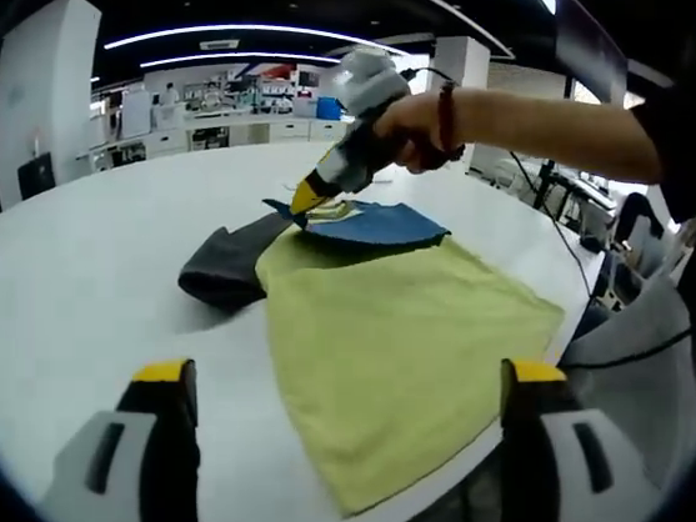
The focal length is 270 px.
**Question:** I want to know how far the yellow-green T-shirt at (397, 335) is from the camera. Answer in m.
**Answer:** 0.26

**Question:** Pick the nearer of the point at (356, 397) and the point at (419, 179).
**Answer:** point at (356, 397)

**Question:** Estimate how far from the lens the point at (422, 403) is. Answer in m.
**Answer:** 0.19

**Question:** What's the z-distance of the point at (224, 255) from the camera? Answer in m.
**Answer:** 0.30

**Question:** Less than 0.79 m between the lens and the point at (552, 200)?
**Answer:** no

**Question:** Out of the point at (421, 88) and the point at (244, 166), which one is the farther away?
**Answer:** point at (421, 88)

